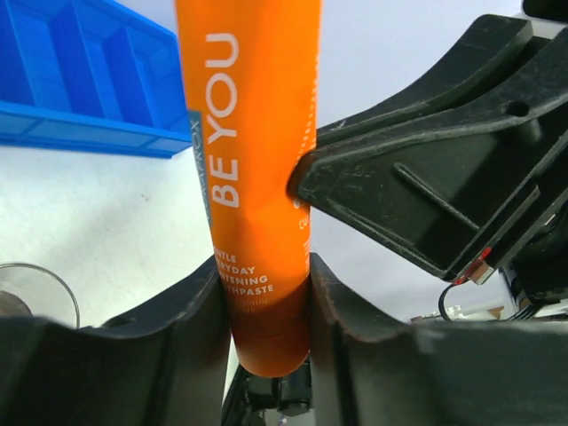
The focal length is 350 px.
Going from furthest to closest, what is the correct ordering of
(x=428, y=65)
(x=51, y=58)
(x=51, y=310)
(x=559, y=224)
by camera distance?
(x=428, y=65) → (x=51, y=58) → (x=51, y=310) → (x=559, y=224)

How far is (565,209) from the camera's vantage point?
0.595 feet

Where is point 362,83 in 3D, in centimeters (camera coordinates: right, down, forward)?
(13.4, -22.2, 58.1)

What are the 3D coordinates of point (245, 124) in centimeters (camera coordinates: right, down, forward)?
(-0.9, -2.2, 8.3)

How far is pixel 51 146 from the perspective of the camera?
41.9cm

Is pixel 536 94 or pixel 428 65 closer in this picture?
pixel 536 94

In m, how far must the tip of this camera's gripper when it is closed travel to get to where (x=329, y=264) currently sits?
0.67

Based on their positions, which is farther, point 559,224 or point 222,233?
point 559,224

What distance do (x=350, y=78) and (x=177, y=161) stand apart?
333 millimetres

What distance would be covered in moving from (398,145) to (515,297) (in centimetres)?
19.7

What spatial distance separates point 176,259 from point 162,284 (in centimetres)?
5.0

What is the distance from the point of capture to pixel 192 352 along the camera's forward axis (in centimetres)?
7.9

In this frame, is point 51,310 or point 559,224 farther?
point 51,310

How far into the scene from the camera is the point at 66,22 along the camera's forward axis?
45.5 centimetres

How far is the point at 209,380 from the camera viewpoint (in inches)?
3.83

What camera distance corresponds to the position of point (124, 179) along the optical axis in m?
0.51

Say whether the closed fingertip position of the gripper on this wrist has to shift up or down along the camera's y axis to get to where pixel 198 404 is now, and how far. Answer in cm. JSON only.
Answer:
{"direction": "down", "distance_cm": 2.9}

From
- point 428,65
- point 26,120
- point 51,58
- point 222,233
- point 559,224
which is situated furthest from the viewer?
point 428,65

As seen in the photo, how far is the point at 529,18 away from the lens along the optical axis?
0.502 feet

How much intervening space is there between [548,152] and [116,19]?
568mm

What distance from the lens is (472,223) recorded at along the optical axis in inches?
5.19

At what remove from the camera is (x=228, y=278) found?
0.356 feet

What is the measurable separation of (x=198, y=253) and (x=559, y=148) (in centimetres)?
54.2

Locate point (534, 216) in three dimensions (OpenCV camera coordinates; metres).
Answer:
(0.099, 0.000, 0.135)

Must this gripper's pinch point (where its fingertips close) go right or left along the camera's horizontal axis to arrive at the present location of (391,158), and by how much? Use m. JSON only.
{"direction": "right", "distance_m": 0.039}

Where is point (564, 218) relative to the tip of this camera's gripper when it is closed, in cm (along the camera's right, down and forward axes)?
(15.8, -1.6, 3.7)

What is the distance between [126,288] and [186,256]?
130mm
